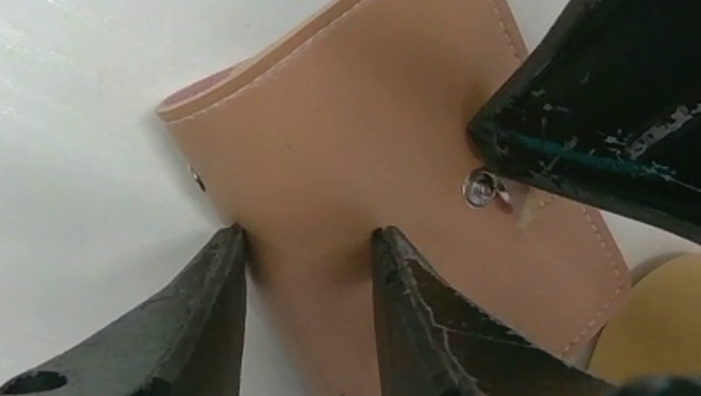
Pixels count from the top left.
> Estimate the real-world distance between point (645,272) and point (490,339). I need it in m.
Looks like 0.147 m.
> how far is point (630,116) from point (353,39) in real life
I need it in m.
Somewhere around 0.055 m.
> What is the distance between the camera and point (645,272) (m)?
Approximately 0.220 m.
